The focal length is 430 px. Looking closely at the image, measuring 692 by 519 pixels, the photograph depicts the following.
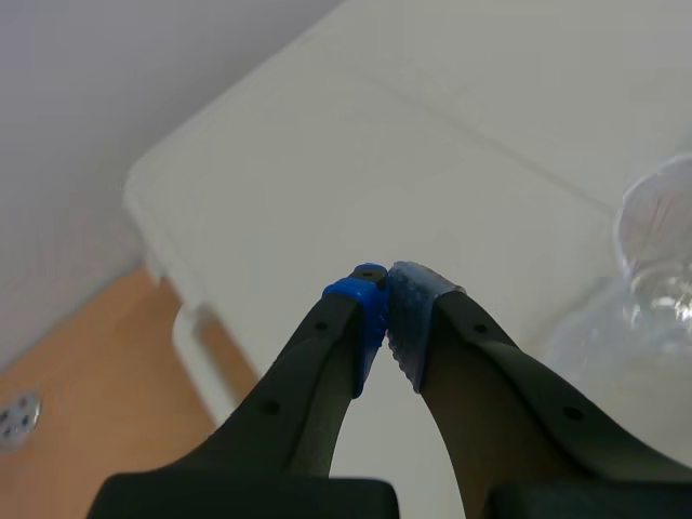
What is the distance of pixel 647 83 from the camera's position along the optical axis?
335mm

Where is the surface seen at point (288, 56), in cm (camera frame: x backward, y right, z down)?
(-47.9, -7.0, -24.0)

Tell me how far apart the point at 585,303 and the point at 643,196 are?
3.64 inches

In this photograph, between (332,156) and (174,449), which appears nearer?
(332,156)

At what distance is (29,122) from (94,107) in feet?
0.24

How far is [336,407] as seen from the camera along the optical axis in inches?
3.58

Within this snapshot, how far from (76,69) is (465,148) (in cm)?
45.7

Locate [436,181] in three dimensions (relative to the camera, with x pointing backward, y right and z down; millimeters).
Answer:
(-345, 70, -71)

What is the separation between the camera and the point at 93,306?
679 mm

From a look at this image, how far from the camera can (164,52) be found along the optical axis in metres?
0.54

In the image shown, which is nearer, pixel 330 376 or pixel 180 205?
pixel 330 376

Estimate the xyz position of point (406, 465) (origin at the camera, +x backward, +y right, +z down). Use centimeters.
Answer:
(-24.8, 3.3, 11.6)

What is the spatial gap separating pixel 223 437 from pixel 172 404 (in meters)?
0.56

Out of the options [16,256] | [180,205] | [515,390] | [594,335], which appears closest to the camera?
[515,390]

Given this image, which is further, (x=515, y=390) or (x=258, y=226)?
(x=258, y=226)

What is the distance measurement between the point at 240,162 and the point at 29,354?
1.740ft

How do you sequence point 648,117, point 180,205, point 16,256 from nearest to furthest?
1. point 648,117
2. point 180,205
3. point 16,256

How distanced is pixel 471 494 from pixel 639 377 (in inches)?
8.15

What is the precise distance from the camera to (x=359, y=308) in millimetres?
103

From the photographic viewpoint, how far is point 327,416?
8.2 centimetres

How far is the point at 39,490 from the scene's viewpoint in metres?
0.55

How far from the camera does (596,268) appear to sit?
10.86 inches

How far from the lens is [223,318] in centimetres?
33.8
